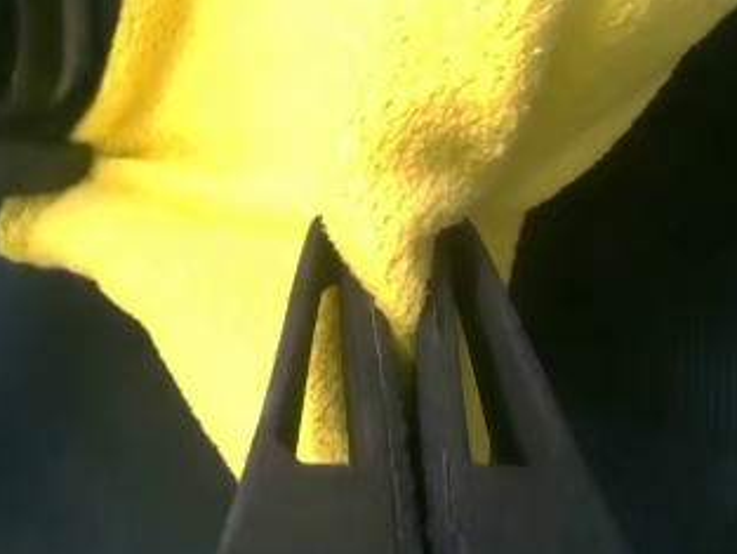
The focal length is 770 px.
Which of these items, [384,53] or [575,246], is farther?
[575,246]

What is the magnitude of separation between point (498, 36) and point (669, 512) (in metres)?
0.10

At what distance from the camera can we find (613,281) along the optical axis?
0.551ft

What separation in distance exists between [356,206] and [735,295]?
85 mm

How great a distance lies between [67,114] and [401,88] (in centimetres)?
8.6

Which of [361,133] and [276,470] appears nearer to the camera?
[276,470]

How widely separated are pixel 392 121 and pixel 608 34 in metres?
0.04

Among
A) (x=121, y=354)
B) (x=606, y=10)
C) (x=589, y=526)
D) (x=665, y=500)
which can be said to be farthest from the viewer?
(x=121, y=354)

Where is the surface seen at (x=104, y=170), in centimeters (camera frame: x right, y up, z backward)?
(-6.1, 2.5, -17.3)

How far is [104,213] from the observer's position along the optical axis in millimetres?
173

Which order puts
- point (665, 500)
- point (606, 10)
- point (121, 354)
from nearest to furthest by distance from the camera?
1. point (606, 10)
2. point (665, 500)
3. point (121, 354)

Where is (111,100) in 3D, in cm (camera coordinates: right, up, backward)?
(-5.6, 3.9, -16.4)

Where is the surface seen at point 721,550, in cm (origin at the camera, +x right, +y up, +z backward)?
(7.0, -5.4, -15.6)

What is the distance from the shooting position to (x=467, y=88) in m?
0.12

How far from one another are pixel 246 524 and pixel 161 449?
16.7 centimetres

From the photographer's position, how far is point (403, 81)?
117mm

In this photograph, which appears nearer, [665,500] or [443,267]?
[443,267]

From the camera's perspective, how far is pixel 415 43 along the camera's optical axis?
4.61 inches

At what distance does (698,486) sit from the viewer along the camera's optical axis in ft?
0.52

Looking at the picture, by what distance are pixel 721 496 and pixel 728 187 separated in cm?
6.2

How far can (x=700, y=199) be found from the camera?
160 mm

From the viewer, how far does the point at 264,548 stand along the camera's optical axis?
0.264 feet

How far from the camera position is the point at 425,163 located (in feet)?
0.38
